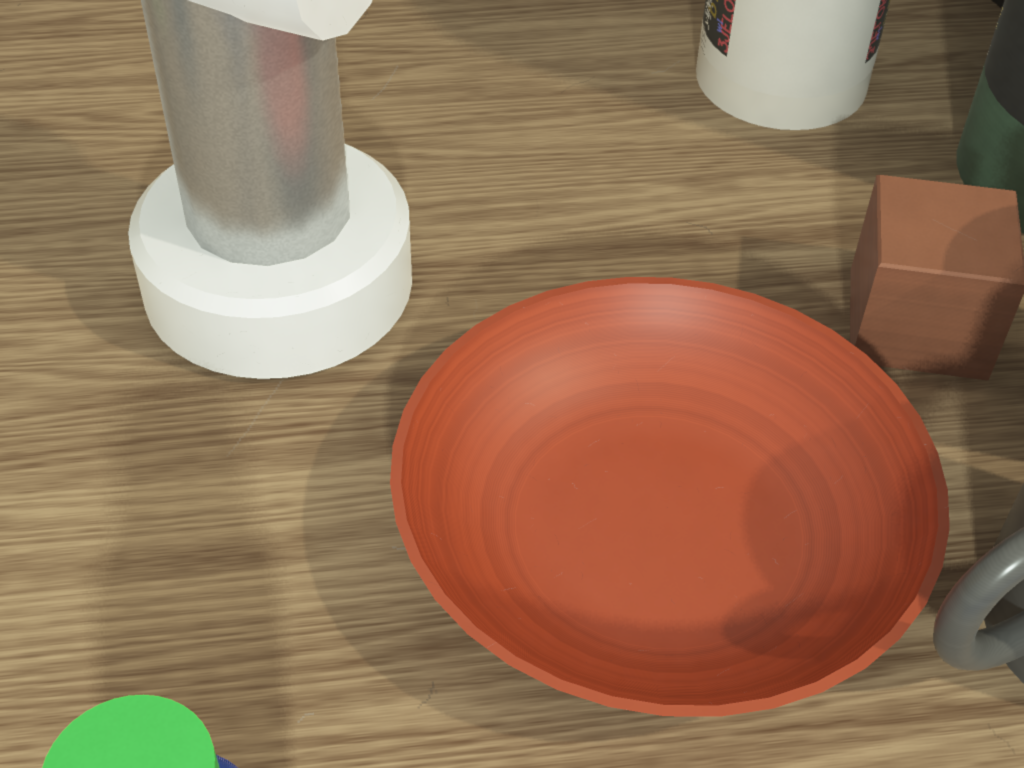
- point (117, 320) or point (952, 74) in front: Point (117, 320).
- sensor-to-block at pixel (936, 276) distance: 420 mm.
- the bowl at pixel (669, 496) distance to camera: 410 mm.
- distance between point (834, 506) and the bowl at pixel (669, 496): 48 mm.
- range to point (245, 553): 398 mm.
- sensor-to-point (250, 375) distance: 438 mm.
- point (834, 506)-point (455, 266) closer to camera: Point (834, 506).
